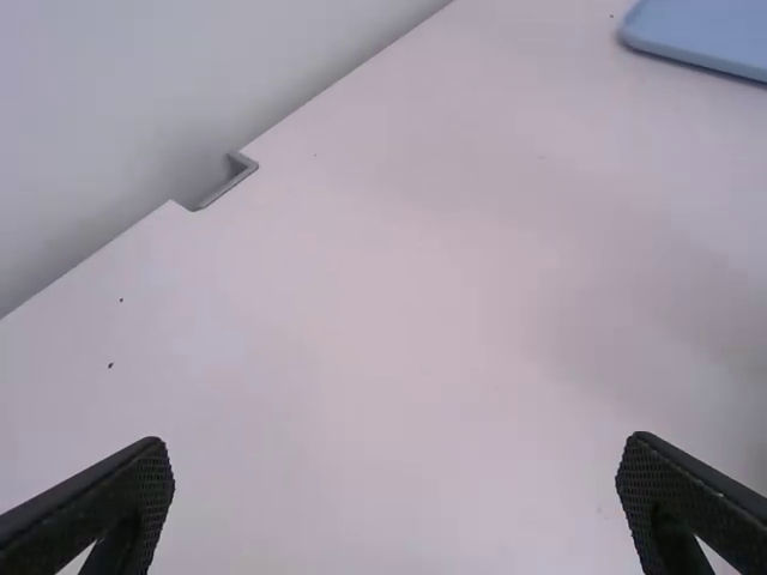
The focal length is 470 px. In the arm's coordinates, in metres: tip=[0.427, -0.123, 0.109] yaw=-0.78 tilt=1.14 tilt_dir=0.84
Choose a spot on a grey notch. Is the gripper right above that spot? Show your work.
Grey notch: pixel (234, 181)
Going straight down, the gripper lands at: (429, 572)
Error right in the picture ≈ -0.139 m
Error up in the picture ≈ 0.264 m
Picture right, in the arm's axes = (cos(yaw), sin(yaw)) = (cos(-0.78), sin(-0.78)) = (0.711, -0.703)
Picture up, in the arm's axes = (-sin(yaw), cos(yaw)) = (0.703, 0.711)
Move = error right · picture right + error up · picture up = -0.139 · (0.711, -0.703) + 0.264 · (0.703, 0.711) = (0.087, 0.285) m
New position = tip + move = (0.427, -0.123) + (0.087, 0.285) = (0.514, 0.162) m
Distance to move = √(0.087² + 0.285²) = 0.298 m
Lined up (within 0.02 m)? 0.298 ≥ 0.02, so no
